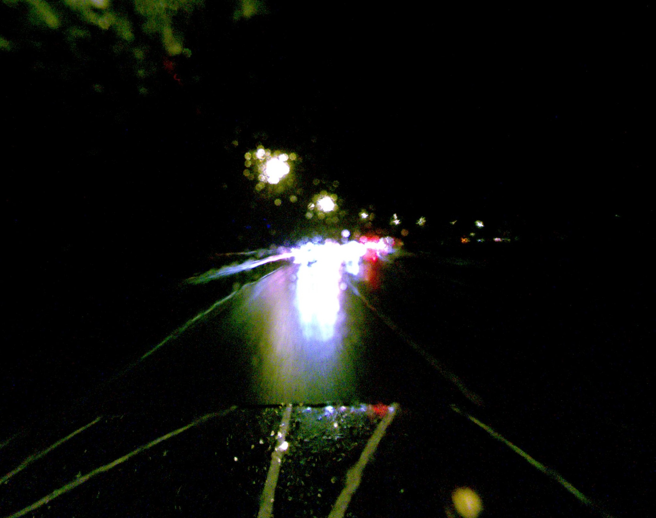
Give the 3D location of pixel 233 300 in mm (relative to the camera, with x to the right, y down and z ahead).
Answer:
(-2812, 1259, 9285)

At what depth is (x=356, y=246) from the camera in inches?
2305

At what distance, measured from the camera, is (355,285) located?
12.2 m

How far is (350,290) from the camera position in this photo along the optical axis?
11.0 meters

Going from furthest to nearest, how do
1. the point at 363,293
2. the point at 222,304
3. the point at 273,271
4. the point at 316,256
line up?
1. the point at 316,256
2. the point at 273,271
3. the point at 363,293
4. the point at 222,304

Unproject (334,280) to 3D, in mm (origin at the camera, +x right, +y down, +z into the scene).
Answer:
(291, 910, 13825)

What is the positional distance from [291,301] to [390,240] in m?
67.6

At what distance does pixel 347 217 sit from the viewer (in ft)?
7.23

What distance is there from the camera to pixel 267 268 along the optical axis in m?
19.2

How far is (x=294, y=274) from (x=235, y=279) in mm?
4359

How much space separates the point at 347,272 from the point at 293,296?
7.47 m

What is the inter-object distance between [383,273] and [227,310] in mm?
9881

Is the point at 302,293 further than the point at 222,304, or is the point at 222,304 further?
the point at 302,293

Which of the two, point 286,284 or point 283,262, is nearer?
point 286,284

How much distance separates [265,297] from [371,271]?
893cm

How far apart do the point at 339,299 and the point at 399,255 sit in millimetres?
16789

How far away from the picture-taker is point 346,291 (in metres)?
10.8

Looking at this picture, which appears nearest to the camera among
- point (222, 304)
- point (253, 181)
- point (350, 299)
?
point (222, 304)

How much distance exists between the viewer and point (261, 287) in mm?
12166

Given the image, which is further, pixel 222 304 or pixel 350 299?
pixel 350 299

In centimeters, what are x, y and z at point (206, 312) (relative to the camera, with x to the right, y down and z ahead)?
(-296, 132, 749)

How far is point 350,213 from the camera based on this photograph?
90.4 inches

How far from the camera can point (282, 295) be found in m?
10.1
